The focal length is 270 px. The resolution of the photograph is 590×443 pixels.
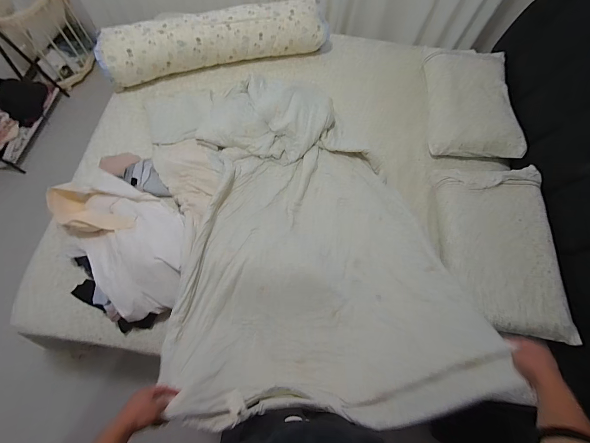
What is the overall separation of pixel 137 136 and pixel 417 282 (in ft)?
4.49

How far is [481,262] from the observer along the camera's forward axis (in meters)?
1.04

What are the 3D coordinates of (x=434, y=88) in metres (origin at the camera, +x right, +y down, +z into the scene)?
(0.749, -0.714, 1.503)

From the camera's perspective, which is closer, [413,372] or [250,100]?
[413,372]

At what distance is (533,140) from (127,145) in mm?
1876

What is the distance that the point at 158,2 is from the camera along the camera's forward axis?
1802 mm

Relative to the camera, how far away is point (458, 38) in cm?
177.0

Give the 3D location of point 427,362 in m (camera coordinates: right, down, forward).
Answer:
(0.360, 0.382, 0.738)

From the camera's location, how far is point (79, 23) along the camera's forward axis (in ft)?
6.15

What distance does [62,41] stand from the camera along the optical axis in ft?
6.09

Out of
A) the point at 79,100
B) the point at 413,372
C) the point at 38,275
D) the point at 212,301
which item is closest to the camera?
the point at 413,372

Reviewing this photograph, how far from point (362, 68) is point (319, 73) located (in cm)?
25.0

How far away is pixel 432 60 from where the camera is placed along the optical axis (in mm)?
1570

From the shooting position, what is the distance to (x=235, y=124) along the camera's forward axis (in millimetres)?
1259

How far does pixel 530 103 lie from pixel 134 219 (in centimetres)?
180.9

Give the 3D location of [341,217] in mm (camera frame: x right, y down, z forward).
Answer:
(198, -17, 1178)

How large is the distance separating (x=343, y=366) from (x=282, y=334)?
23.1 centimetres

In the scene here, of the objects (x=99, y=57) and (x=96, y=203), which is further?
(x=99, y=57)

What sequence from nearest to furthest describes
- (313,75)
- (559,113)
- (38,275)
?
(38,275) → (559,113) → (313,75)

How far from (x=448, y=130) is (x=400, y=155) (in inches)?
10.32

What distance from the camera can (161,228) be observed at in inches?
37.45

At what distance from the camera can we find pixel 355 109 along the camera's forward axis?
4.811 feet

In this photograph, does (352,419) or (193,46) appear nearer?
(352,419)
